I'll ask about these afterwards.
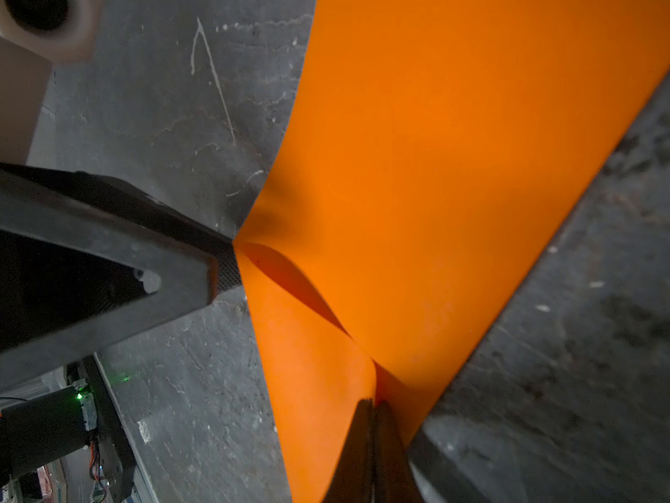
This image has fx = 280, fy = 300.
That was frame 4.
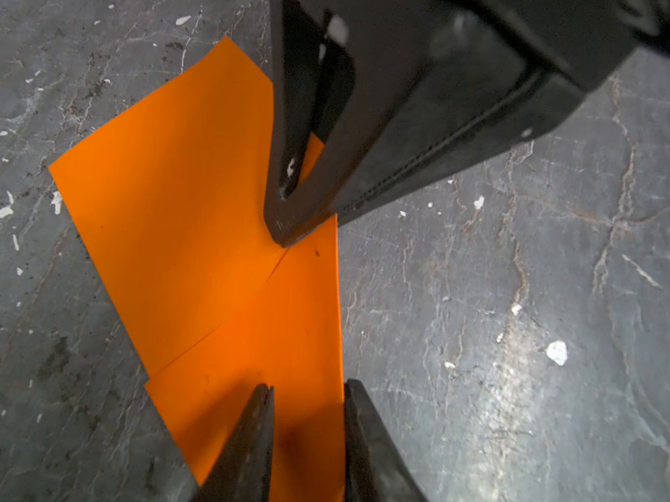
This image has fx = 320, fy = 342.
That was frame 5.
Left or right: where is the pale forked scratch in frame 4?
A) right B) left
B) left
